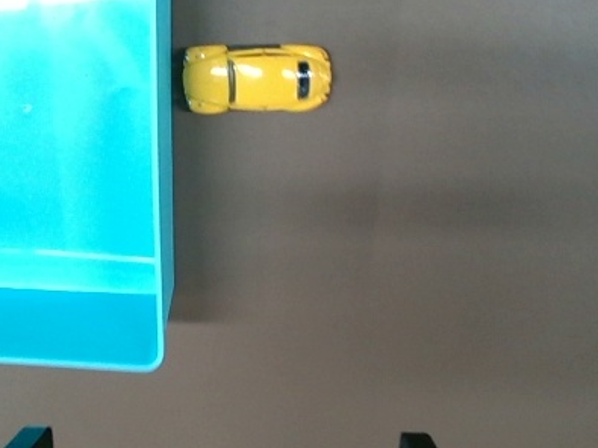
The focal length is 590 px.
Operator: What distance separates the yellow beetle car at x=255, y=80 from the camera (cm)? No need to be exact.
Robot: About 41 centimeters
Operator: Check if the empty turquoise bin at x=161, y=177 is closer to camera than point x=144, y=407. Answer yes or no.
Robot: Yes
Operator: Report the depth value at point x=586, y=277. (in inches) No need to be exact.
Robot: About 20 inches
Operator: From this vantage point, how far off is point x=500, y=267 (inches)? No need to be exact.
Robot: About 19 inches
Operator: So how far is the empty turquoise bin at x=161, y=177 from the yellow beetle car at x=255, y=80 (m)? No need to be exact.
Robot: About 0.10 meters
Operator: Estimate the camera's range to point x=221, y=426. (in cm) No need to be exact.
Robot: About 54 centimeters
